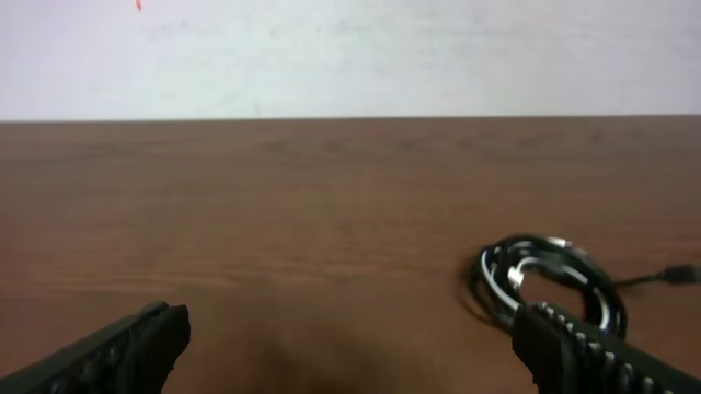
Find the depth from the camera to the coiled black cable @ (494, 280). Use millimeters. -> 294 mm
